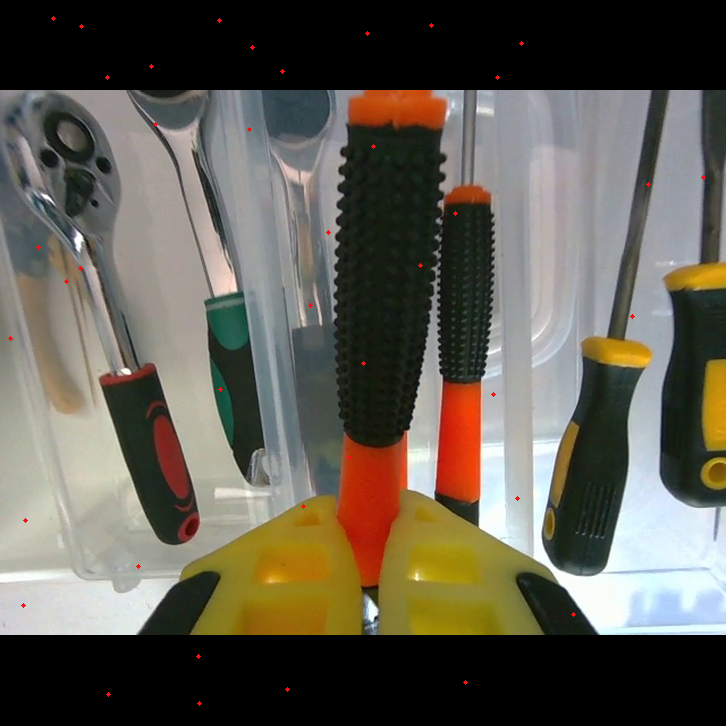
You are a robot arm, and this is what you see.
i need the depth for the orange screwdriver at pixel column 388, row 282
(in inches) 2.7 in
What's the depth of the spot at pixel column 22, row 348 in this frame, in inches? 9.2 in
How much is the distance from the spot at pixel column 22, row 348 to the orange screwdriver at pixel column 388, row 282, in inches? 9.8 in
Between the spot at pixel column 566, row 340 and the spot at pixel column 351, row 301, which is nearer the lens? the spot at pixel column 351, row 301
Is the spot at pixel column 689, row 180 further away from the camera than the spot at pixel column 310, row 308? yes
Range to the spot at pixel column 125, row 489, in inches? 9.8 in
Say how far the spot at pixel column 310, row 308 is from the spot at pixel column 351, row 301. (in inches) 2.9 in
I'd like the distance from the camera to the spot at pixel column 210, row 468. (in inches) 9.7 in
